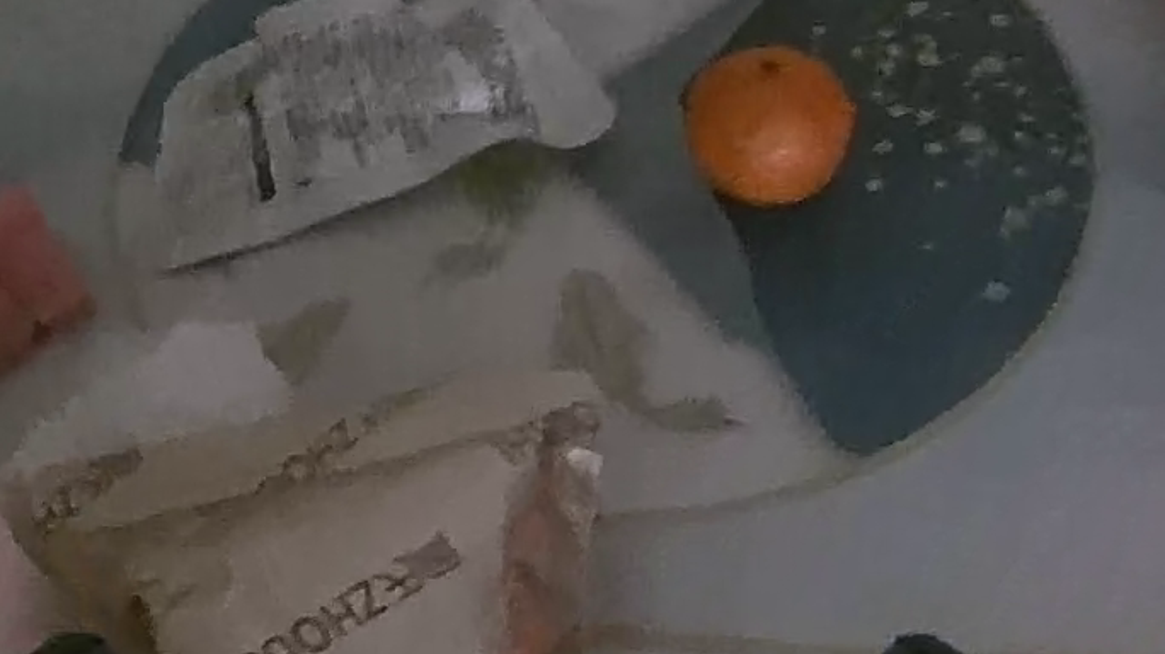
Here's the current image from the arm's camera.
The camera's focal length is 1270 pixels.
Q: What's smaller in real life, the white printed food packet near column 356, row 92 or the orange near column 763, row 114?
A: The orange.
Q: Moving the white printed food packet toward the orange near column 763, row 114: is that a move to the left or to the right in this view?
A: Right.
